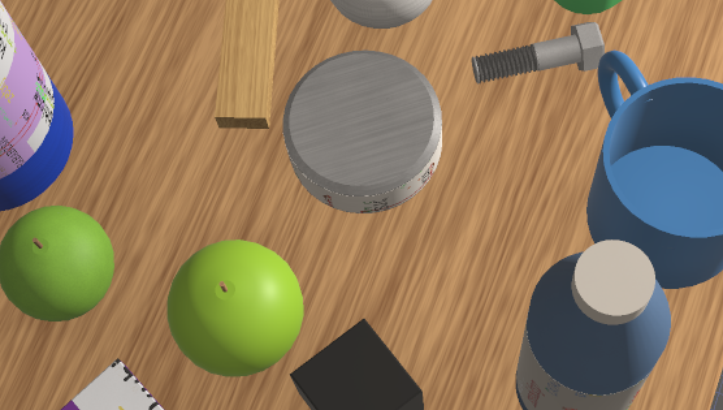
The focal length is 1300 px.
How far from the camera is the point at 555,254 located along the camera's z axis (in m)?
0.69

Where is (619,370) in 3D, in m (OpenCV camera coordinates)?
(0.104, 0.067, 0.533)

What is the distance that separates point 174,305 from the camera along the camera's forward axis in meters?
0.64

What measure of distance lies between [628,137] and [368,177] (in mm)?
136

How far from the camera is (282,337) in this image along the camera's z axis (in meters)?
0.64

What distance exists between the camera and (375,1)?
2.287 feet

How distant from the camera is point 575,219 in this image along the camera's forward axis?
0.70 meters

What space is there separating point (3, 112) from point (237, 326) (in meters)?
0.16

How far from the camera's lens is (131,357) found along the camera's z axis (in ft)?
2.25

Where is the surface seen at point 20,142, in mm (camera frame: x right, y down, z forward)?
(-178, -33, 669)

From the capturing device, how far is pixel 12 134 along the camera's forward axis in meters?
0.66

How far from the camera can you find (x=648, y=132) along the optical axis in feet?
2.25

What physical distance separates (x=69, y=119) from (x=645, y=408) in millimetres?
350

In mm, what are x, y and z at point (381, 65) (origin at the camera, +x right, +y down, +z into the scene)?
(11, -75, 699)

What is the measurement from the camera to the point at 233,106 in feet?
2.36
